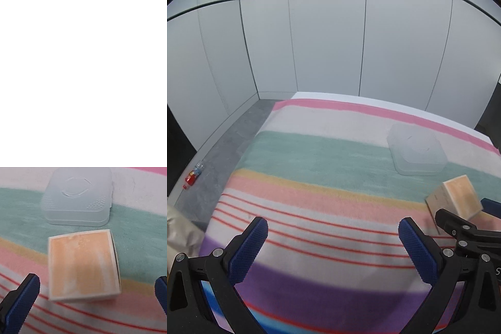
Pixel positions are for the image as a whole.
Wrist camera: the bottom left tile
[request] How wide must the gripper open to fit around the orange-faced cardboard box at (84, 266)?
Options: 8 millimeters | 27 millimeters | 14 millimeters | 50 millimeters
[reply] 50 millimeters
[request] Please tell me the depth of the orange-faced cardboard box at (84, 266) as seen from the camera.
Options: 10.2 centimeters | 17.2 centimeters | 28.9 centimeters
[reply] 10.2 centimeters
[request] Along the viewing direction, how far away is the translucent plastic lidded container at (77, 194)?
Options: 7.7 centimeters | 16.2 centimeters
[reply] 16.2 centimeters
